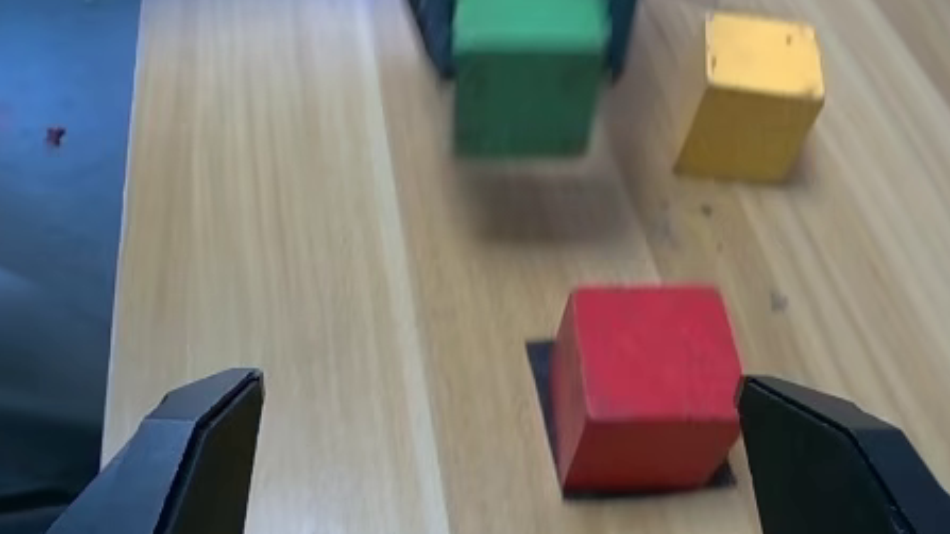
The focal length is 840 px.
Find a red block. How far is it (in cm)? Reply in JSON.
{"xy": [653, 386], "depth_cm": 19.4}
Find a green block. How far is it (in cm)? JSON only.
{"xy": [530, 56], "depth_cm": 21.3}
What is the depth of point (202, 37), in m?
0.315
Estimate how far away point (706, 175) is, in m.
0.287
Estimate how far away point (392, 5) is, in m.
0.331
